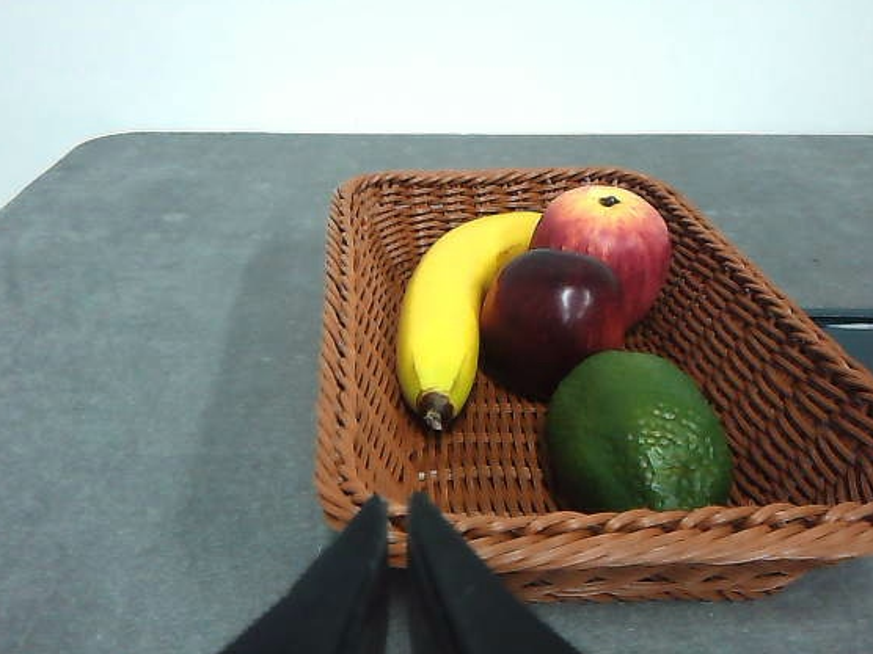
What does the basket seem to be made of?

It seems to be made of woven brown wicker or a wicker-like plastic.

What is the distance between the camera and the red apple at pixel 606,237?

33.6 cm

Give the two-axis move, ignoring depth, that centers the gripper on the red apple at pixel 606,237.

Right by 9.7 cm, up by 0.0 cm

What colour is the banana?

Yellow

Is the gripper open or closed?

Nearly closed

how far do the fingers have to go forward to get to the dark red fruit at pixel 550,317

18.1 cm

